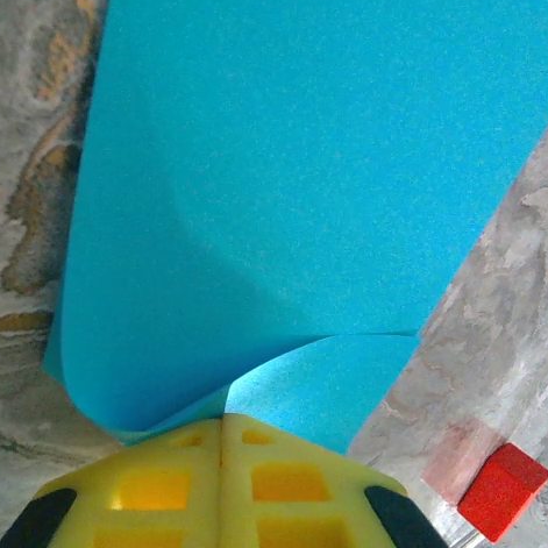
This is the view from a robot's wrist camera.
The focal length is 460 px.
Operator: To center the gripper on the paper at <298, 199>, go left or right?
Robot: Right.
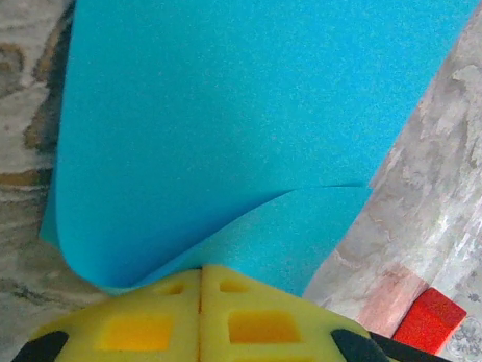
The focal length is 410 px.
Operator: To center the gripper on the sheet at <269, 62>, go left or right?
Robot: Right.
